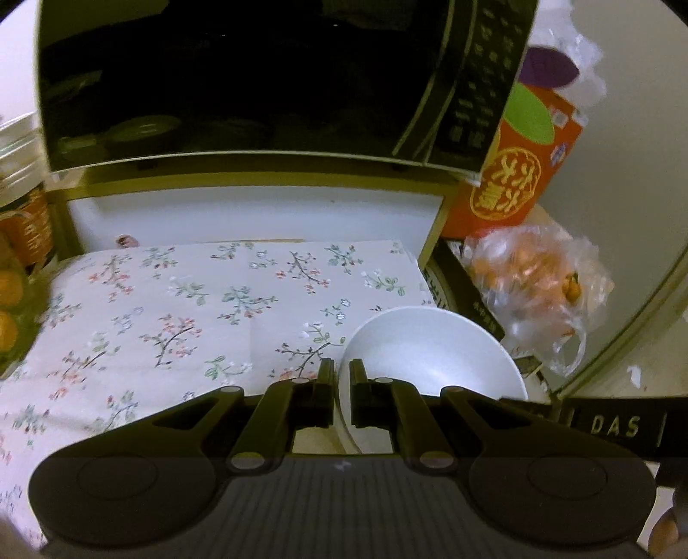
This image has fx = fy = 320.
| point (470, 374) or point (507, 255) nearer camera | Point (470, 374) |
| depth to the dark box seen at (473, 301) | 0.531 meters |
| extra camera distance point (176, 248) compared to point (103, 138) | 0.124 meters |
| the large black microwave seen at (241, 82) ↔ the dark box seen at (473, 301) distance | 0.489 meters |
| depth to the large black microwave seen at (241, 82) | 0.202 meters |
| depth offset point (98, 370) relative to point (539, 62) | -0.035 meters |
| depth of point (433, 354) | 0.200 meters |
